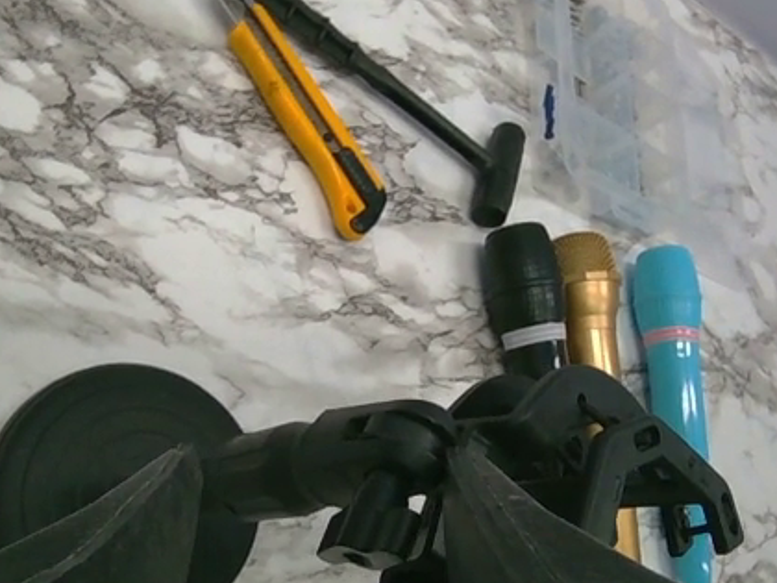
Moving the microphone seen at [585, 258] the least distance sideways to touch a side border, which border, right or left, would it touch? Right.
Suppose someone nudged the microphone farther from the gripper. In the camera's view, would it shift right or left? Right.
